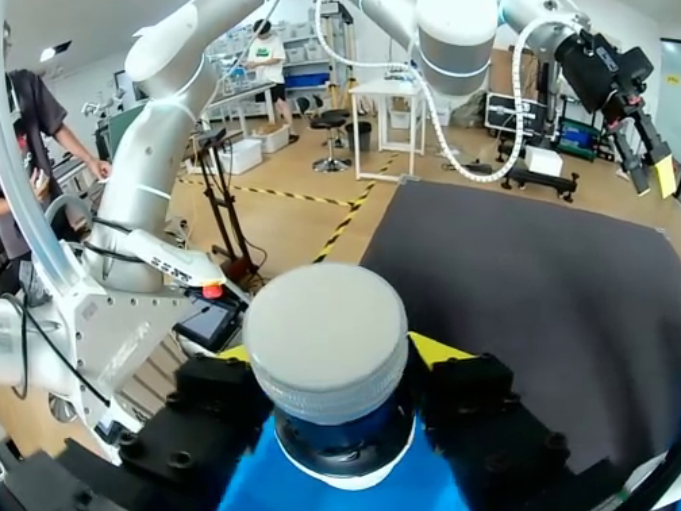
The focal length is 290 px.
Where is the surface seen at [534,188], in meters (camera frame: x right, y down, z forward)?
(1.693, -0.562, 2.037)

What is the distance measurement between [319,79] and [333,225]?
295.3 centimetres

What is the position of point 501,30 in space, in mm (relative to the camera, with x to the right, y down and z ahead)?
(2134, -2987, 2460)

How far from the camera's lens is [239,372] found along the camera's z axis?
8.0cm

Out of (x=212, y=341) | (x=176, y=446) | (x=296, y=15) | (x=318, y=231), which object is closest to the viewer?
(x=176, y=446)

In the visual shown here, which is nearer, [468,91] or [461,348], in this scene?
[461,348]

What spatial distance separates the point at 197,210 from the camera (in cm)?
212.7

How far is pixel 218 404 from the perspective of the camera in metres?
0.071

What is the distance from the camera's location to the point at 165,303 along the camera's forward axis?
37.0cm

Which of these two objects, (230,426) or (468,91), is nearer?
(230,426)

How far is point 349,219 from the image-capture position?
1814 millimetres

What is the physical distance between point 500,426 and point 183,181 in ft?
10.614

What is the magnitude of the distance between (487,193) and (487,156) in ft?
8.395

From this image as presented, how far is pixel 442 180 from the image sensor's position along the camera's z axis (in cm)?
220.3

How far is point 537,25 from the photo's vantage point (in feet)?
0.547

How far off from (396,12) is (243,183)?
91.66 inches

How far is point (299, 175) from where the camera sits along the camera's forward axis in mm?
2422

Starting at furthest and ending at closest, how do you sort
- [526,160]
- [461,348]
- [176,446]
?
[526,160], [461,348], [176,446]

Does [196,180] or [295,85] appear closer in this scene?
[196,180]

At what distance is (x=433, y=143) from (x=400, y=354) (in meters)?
3.186

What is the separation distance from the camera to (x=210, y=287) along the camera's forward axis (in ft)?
1.264

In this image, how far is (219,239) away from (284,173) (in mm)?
985

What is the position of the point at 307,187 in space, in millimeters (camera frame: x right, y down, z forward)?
(-266, -539, 2221)
